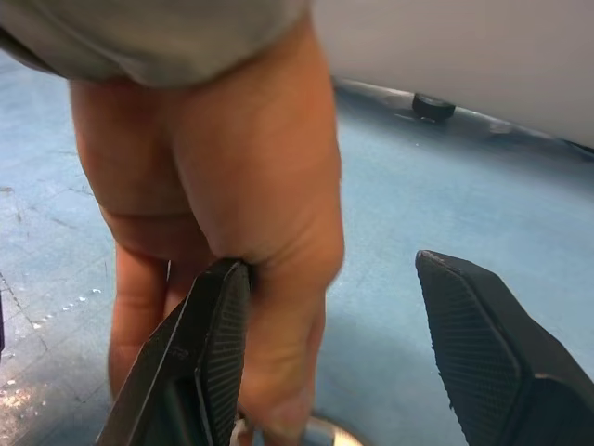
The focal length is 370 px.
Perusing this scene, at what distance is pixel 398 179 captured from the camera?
33.5 centimetres

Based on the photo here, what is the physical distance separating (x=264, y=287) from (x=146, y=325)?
0.060 meters

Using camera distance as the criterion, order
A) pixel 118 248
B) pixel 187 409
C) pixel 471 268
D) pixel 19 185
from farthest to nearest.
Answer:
pixel 19 185 → pixel 118 248 → pixel 471 268 → pixel 187 409

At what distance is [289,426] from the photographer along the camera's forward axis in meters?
0.122

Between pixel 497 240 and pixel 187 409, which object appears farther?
pixel 497 240

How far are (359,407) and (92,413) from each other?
0.124 meters

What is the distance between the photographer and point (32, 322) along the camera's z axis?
0.657 feet

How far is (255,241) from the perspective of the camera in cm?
8.9

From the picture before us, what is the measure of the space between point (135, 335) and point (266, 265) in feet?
0.228

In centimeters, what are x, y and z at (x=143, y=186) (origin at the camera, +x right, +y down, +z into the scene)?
(-4.1, -1.0, 9.9)

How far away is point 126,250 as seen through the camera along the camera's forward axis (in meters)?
0.130

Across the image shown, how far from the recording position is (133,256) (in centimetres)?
12.9

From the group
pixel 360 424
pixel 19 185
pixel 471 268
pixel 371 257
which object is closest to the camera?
pixel 471 268

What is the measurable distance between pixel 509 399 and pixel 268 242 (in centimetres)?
5.7

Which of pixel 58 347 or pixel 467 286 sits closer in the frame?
pixel 467 286

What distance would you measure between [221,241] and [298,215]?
0.021 meters

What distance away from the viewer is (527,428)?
62 mm

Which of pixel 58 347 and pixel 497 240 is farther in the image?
pixel 497 240

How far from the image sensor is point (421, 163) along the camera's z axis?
36.1 cm

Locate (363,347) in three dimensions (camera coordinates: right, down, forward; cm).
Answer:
(3.8, 6.8, 19.9)

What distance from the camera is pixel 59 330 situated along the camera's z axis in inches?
7.77

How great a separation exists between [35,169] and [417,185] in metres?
0.343

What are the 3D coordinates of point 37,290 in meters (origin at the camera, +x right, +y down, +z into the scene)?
(-0.154, 0.040, 0.218)
